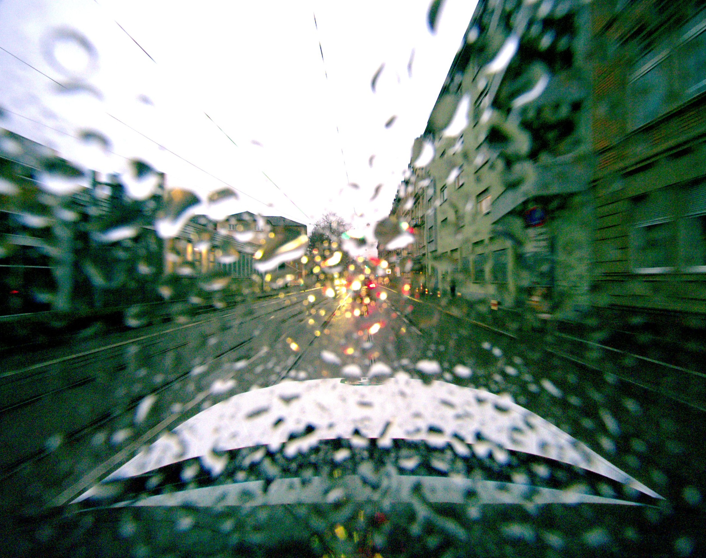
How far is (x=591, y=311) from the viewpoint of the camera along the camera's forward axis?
780 cm

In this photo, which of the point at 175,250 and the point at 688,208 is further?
the point at 175,250

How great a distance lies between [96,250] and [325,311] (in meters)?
11.3

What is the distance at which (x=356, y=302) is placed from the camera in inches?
750

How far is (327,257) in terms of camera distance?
61299 millimetres

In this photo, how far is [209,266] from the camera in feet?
75.3

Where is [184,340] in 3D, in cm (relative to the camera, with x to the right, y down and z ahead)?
(-440, 158, 669)

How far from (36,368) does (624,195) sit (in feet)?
44.1

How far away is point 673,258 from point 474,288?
10.4 m

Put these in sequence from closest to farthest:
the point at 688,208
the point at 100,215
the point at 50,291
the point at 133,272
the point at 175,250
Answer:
the point at 688,208 → the point at 50,291 → the point at 100,215 → the point at 133,272 → the point at 175,250

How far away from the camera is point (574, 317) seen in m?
8.52

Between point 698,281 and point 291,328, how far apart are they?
31.3 ft

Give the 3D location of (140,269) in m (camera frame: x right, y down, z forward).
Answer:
(-12.95, -0.47, 15.71)

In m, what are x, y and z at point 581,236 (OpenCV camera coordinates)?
(6.95, -1.27, 8.22)

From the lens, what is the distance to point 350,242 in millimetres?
44708

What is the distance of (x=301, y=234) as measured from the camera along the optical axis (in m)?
62.2

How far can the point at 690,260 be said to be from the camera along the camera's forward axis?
570 cm

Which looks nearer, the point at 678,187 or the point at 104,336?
the point at 678,187

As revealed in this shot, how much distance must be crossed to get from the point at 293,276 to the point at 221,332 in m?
55.4

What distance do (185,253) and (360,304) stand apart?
13.6m

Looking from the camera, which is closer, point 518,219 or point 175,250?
point 518,219

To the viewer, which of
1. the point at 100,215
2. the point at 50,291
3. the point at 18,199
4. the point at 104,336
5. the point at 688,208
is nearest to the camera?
the point at 688,208

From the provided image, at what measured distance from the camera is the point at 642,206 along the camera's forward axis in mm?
6584
